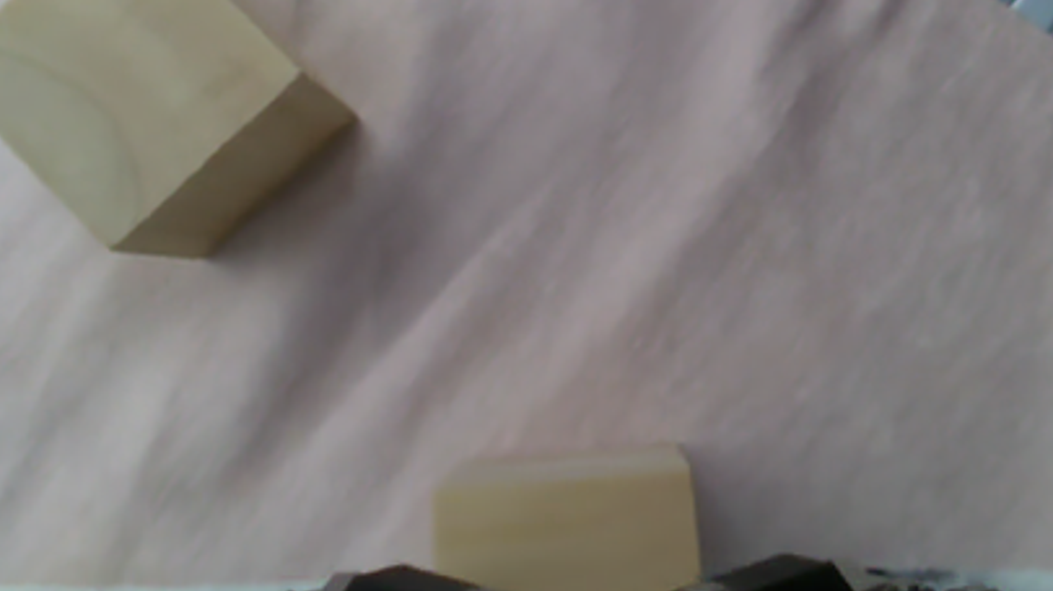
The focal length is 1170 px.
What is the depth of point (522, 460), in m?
0.323
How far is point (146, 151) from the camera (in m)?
0.268
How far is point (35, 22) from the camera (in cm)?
26.9
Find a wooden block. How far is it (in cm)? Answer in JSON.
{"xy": [130, 84], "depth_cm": 26.9}
